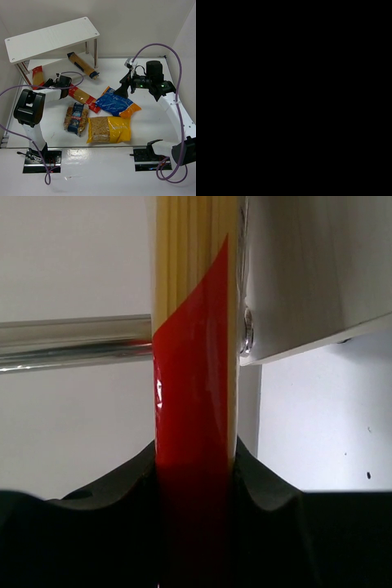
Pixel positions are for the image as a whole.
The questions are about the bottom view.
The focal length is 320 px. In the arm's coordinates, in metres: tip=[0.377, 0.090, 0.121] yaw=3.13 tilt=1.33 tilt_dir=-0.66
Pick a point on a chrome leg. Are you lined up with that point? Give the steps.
Chrome leg: at (50, 345)
Going straight down, the gripper lands at: (386, 411)
Gap right in the picture ≈ -0.035 m
Gap up in the picture ≈ 0.038 m
Picture right, in the arm's axes = (cos(yaw), sin(yaw)) = (cos(3.13), sin(3.13)) = (-1.000, 0.012)
Picture up, in the arm's axes = (-sin(yaw), cos(yaw)) = (-0.012, -1.000)
Move = gap right × picture right + gap up × picture up = -0.035 × (-1.000, 0.012) + 0.038 × (-0.012, -1.000) = (0.035, -0.038) m
New position = tip + move = (0.377, 0.090) + (0.035, -0.038) = (0.412, 0.052) m
Length of the move = √(0.035² + (-0.038)²) = 0.052 m
Lined up (within 0.02 m)? 0.052 ≥ 0.02, so no
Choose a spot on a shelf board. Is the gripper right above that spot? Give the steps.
Shelf board: at (343, 269)
Going straight down, the gripper lands at: (386, 411)
Gap right in the picture ≈ 0.042 m, ignoring height (the point only appears left of the landing spot because of the viewpoint)
Gap up in the picture ≈ 0.067 m
Picture right, in the arm's axes = (cos(yaw), sin(yaw)) = (cos(3.13), sin(3.13)) = (-1.000, 0.012)
Picture up, in the arm's axes = (-sin(yaw), cos(yaw)) = (-0.012, -1.000)
Move = gap right × picture right + gap up × picture up = 0.042 × (-1.000, 0.012) + 0.067 × (-0.012, -1.000) = (-0.043, -0.066) m
New position = tip + move = (0.377, 0.090) + (-0.043, -0.066) = (0.334, 0.024) m
Length of the move = √((-0.043)² + (-0.066)²) = 0.079 m
Lined up (within 0.02 m)? 0.079 ≥ 0.02, so no
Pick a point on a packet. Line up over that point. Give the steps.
Packet: at (194, 384)
Going straight down, the gripper lands at: (386, 411)
Gap right in the picture ≈ 0.051 m, ignoring height (the point only appears left of the landing spot because of the viewpoint)
Gap up in the picture ≈ 0.035 m
Picture right, in the arm's axes = (cos(yaw), sin(yaw)) = (cos(3.13), sin(3.13)) = (-1.000, 0.012)
Picture up, in the arm's axes = (-sin(yaw), cos(yaw)) = (-0.012, -1.000)
Move = gap right × picture right + gap up × picture up = 0.051 × (-1.000, 0.012) + 0.035 × (-0.012, -1.000) = (-0.051, -0.034) m
New position = tip + move = (0.377, 0.090) + (-0.051, -0.034) = (0.326, 0.056) m
Length of the move = √((-0.051)² + (-0.034)²) = 0.061 m
Lined up to begin with (within 0.02 m)? 0.061 ≥ 0.02, so no
